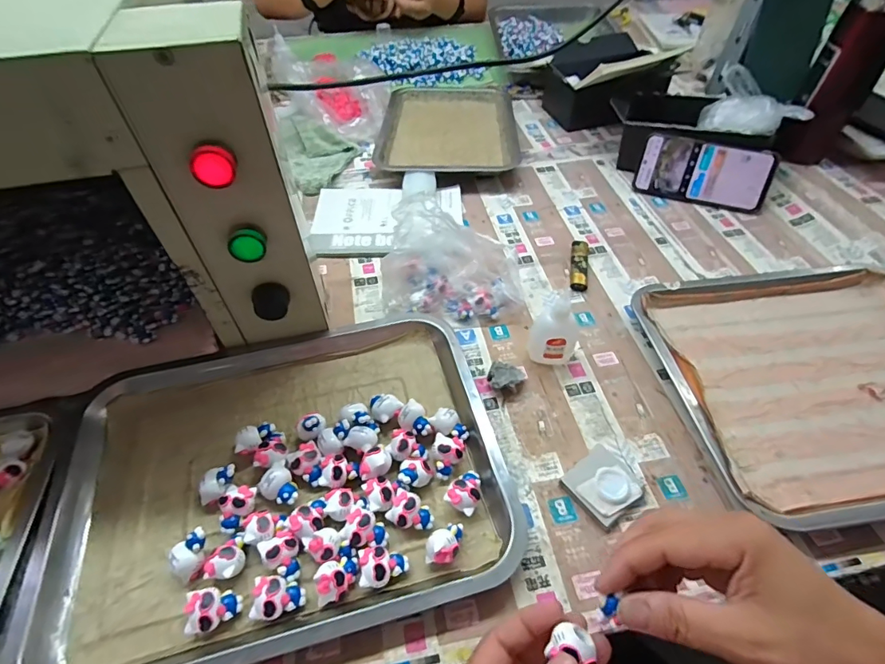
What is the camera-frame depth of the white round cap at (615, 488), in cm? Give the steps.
Edges: (613, 466), (613, 505)
Physical span across the line of sight: about 3.1 cm
Span in pixels = 505 - 466 = 39 px
Focal length: about 460 px
Distance = focal length * physical span / span in pixels = 460 * 3.1 / 39 = 36.6 cm
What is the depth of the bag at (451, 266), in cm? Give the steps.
Edges: (380, 265), (516, 266)
Physical span across the line of sight: about 14.7 cm
Span in pixels = sqrt((516 - 380)^2 + (266 - 265)^2) = 136 px
Distance = focal length * physical span / span in pixels = 460 * 14.7 / 136 = 49.7 cm
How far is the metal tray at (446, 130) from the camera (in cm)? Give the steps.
Edges: (376, 140), (518, 142)
Physical span across the line of sight: about 23.6 cm
Span in pixels = sqrt((518 - 376)^2 + (142 - 140)^2) = 142 px
Distance = focal length * physical span / span in pixels = 460 * 23.6 / 142 = 76.5 cm
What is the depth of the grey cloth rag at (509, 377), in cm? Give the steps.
Edges: (486, 376), (527, 376)
Physical span across the line of sight: about 3.9 cm
Span in pixels = 527 - 486 = 41 px
Distance = focal length * physical span / span in pixels = 460 * 3.9 / 41 = 43.8 cm
